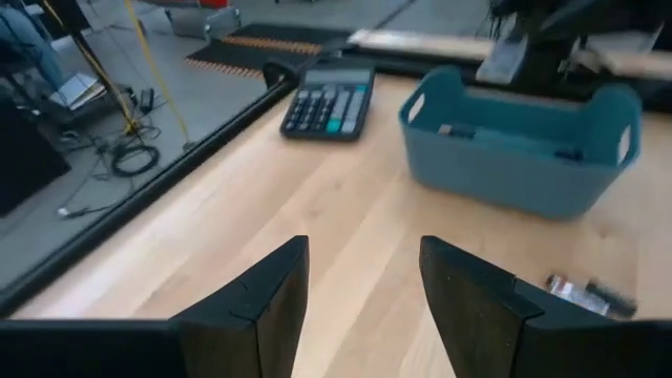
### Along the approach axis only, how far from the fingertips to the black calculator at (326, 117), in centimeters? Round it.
approx. 39 cm

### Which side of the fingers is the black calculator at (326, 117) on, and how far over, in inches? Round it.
left by 1 in

